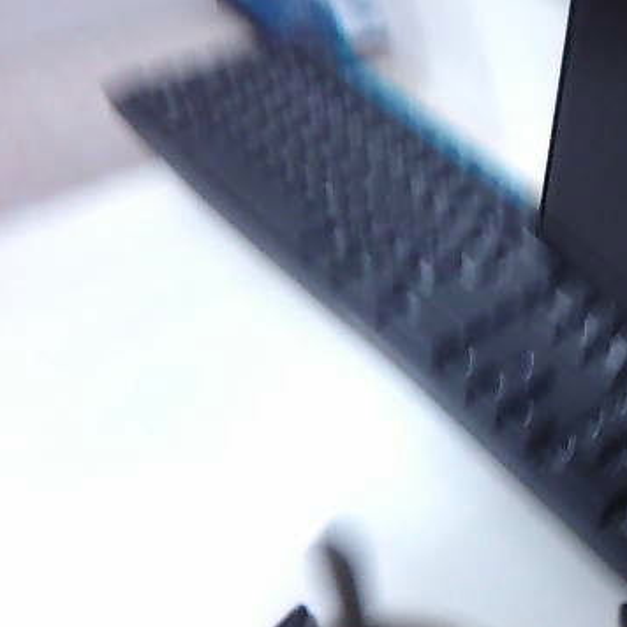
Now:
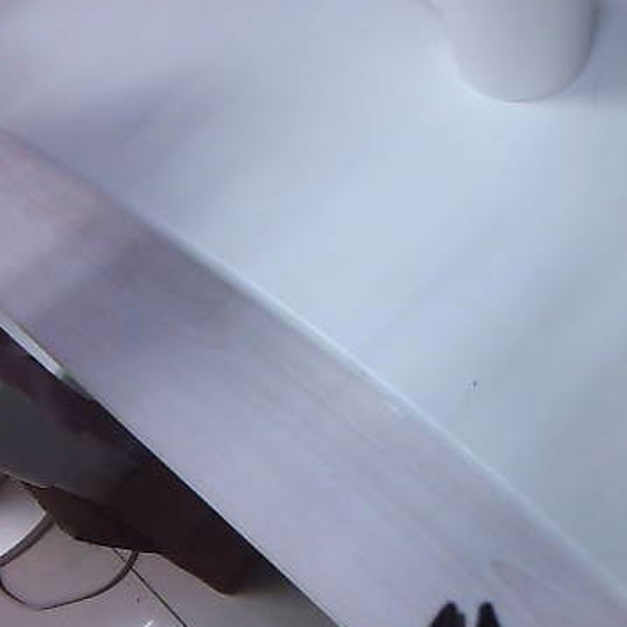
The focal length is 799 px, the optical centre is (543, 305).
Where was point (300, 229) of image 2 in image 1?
out of view
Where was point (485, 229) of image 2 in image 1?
out of view
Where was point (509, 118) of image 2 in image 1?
out of view
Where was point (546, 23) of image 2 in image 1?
out of view
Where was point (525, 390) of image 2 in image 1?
out of view
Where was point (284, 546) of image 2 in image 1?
out of view
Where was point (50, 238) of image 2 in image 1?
out of view
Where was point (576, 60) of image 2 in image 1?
out of view
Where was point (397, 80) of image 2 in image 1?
out of view
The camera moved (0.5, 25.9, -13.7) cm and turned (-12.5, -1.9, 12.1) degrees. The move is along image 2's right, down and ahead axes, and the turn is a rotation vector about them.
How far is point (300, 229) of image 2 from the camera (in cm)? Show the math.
Match in image 1: out of view, so can't triangulate
Depth by eye ~ 36.3 cm
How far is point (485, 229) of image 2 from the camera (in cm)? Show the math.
Match in image 1: out of view, so can't triangulate
Depth by eye ~ 35.9 cm
